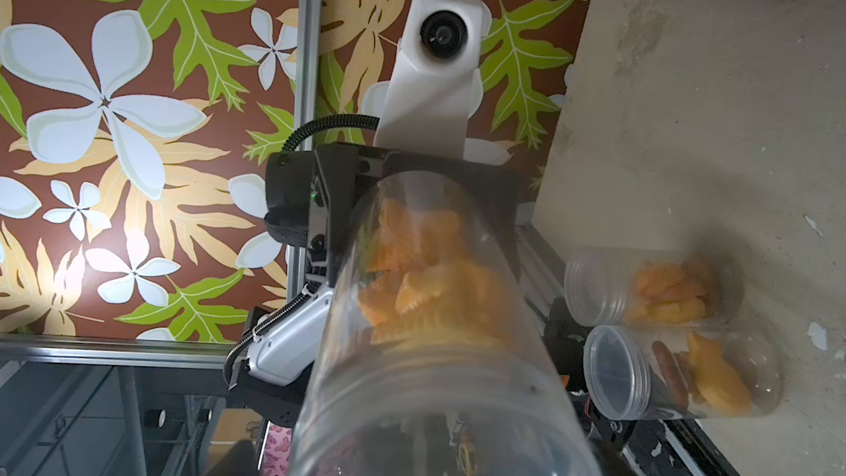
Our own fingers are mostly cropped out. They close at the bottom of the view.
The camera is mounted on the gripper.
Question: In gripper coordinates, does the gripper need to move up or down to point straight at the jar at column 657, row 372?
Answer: down

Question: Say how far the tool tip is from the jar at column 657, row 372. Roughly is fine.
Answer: 277 millimeters

